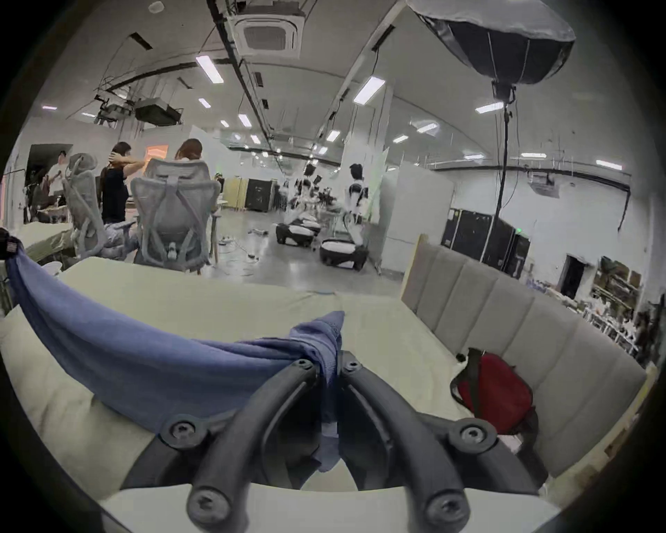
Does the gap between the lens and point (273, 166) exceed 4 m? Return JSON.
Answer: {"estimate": true}
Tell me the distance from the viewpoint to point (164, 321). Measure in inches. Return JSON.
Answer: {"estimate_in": 18.4}
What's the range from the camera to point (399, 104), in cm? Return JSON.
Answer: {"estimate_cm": 483.8}
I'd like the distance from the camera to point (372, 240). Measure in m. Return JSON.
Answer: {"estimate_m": 3.450}
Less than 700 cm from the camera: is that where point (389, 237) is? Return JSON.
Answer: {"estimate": true}
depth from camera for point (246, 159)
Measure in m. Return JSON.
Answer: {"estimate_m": 6.478}
